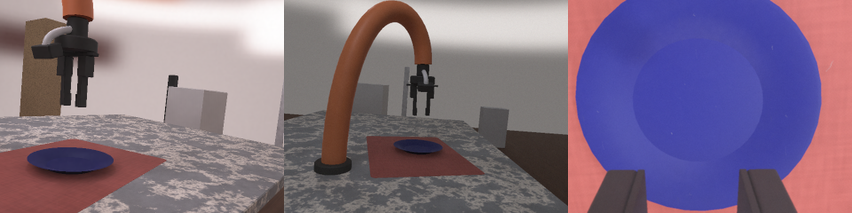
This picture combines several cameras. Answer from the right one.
(1) whats the distance gripper tips -> the plate near [698, 95]
Solution: Measured from the fingertips, the plate near [698, 95] is 12.2 centimetres away.
